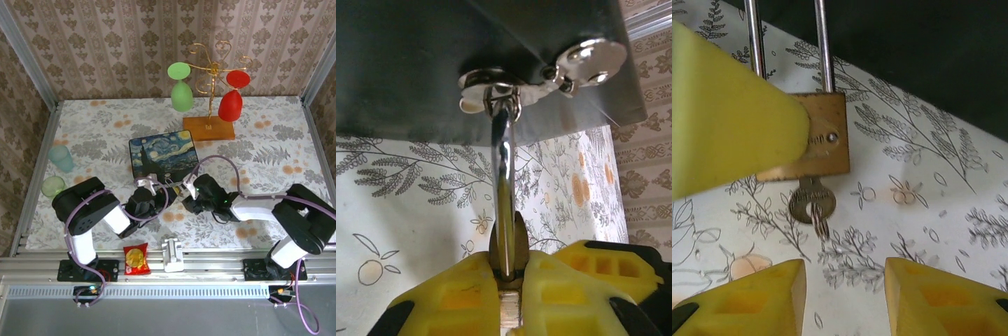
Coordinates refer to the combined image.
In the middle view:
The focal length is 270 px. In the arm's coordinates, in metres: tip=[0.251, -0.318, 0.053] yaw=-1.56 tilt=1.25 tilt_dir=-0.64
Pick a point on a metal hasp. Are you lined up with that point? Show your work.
Metal hasp: at (502, 89)
Where the gripper would land, going straight down: (433, 271)
Gap right in the picture ~ -0.043 m (as if seen from straight overhead; perspective puts the point's pixel right of the landing spot)
Gap up in the picture ~ 0.037 m
Picture right, in the arm's axes = (cos(yaw), sin(yaw)) = (cos(-1.56), sin(-1.56)) = (0.011, -1.000)
Picture up, in the arm's axes = (-sin(yaw), cos(yaw)) = (1.000, 0.011)
Move = gap right * picture right + gap up * picture up = -0.043 * (0.011, -1.000) + 0.037 * (1.000, 0.011) = (0.037, 0.043) m
Goal = tip + move = (0.251, -0.318) + (0.037, 0.043) = (0.288, -0.275) m
Length of the move = sqrt(0.037**2 + 0.043**2) = 0.057 m
Lined up (within 0.02 m)? 0.057 >= 0.02, so no
